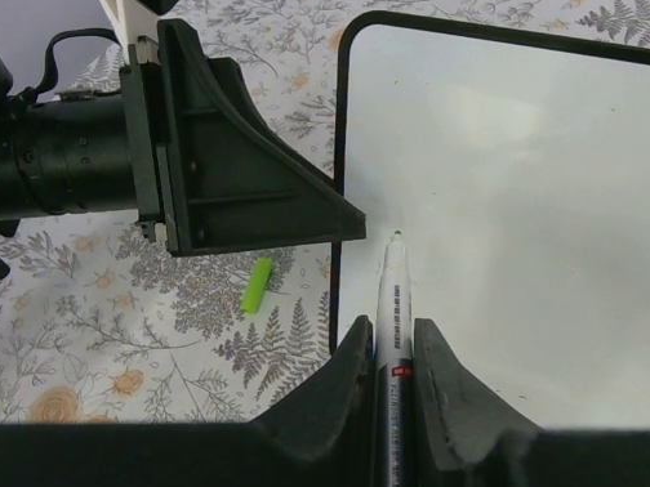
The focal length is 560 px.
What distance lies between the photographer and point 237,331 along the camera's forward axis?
1.338 feet

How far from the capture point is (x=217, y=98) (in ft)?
0.802

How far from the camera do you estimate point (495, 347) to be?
0.281 metres

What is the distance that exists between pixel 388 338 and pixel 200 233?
0.144m

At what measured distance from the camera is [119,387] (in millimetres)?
409

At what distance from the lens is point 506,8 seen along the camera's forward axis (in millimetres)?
519

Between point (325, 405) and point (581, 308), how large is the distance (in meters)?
0.200

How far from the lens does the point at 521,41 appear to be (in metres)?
0.219

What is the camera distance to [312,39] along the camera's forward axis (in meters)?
0.560

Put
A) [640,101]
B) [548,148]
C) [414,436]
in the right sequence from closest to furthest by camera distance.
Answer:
[414,436], [640,101], [548,148]

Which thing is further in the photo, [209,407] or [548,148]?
[209,407]

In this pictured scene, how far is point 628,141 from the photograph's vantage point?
21.0cm

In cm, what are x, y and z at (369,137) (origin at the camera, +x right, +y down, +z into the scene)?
(2.2, -5.2, 27.3)

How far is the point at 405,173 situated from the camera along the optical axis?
271mm

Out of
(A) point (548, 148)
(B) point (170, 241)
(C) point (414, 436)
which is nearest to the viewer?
(C) point (414, 436)

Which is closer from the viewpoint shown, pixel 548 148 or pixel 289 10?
pixel 548 148

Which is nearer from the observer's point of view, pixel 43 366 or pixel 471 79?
pixel 471 79

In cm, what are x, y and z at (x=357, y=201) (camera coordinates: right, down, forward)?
(1.8, -2.2, 29.2)

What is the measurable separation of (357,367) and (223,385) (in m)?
0.302

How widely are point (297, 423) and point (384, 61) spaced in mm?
207

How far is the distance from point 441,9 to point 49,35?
1.336 feet

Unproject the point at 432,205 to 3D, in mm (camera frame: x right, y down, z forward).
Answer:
(53, -19, 269)

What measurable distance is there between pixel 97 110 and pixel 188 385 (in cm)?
20.2
